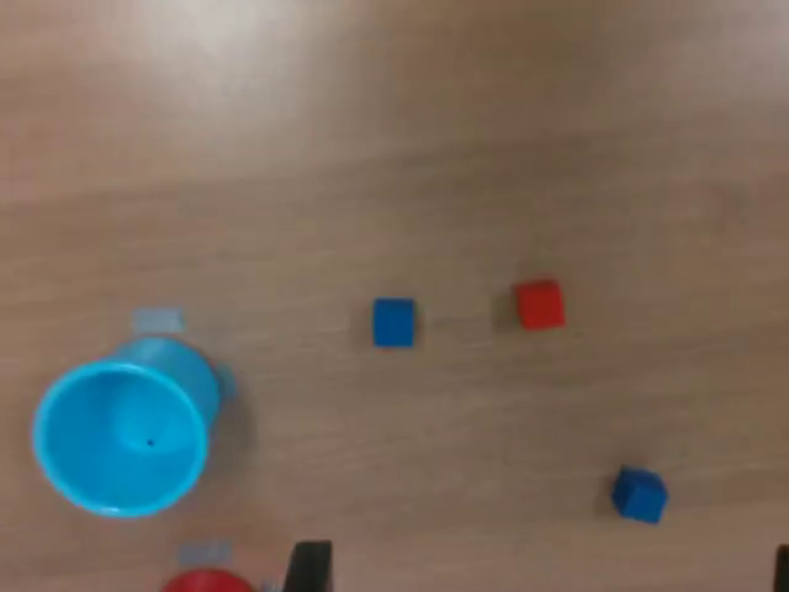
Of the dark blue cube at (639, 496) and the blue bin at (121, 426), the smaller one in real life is the dark blue cube.
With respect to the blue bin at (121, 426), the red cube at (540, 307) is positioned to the right in the frame.
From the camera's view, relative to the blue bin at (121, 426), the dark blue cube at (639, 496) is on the right.
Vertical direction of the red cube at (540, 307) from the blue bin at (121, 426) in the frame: up
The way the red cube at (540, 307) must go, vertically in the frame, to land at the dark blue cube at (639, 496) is down.
